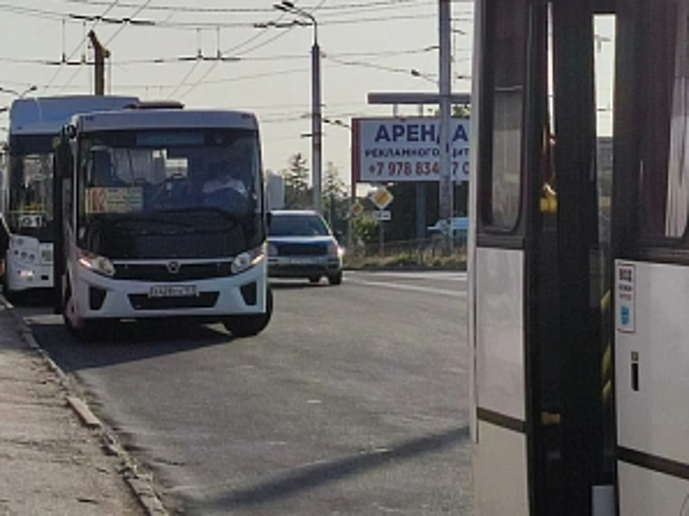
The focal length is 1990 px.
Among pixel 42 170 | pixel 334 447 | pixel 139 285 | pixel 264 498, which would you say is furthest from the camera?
pixel 42 170

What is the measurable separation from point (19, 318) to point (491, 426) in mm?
25193

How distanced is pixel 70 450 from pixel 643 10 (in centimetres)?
820

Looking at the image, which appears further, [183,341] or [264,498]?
[183,341]

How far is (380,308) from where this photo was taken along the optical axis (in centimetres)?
3045

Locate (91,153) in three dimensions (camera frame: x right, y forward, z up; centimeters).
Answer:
(-315, 2503, 130)

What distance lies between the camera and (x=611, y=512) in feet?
20.8

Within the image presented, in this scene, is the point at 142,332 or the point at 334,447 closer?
the point at 334,447

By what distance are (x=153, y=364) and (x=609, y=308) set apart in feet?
51.3

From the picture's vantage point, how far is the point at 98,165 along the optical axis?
25.0 m

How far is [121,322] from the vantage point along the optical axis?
27538 millimetres

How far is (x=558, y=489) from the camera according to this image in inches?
264

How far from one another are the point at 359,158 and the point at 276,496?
6695 cm

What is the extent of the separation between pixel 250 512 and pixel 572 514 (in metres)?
5.10

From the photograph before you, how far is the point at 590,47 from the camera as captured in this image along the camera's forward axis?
6543 millimetres

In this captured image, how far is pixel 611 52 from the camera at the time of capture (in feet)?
21.0

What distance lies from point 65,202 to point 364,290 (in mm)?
12860

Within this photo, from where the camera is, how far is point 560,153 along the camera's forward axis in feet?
21.7

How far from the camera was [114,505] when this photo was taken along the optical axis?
11179mm

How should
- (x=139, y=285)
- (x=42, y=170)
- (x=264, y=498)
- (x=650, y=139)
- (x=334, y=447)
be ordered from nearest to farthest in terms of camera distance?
(x=650, y=139)
(x=264, y=498)
(x=334, y=447)
(x=139, y=285)
(x=42, y=170)

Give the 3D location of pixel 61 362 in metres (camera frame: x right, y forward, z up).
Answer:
(-3.11, 22.30, -1.13)

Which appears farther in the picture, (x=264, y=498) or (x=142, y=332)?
(x=142, y=332)

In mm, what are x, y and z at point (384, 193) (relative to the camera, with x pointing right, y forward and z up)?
(1556, 76598, 2490)
